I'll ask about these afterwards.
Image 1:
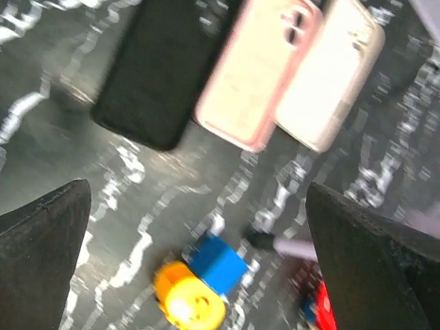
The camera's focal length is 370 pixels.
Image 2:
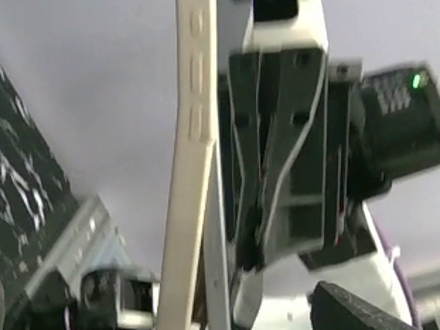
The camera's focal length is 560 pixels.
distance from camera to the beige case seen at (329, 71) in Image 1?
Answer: That's 385 millimetres.
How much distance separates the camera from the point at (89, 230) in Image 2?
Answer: It's about 787 millimetres away.
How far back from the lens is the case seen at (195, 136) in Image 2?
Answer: I'd estimate 169 millimetres.
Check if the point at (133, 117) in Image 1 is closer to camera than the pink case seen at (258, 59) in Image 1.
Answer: yes
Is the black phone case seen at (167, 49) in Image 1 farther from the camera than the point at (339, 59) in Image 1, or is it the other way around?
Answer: The farther one is the point at (339, 59) in Image 1.
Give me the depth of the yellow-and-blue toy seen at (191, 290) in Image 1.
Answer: Looks like 317 millimetres.
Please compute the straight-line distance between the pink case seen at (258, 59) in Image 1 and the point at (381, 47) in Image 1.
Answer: Straight line: 175 millimetres.
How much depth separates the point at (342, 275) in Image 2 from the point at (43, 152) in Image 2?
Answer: I'd say 275 millimetres.
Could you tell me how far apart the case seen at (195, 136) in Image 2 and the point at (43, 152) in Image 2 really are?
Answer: That's roughly 620 millimetres.
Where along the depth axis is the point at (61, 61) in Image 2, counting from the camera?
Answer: Depth: 736 millimetres.
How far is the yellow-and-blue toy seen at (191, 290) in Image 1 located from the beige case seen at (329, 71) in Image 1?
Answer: About 255 millimetres.
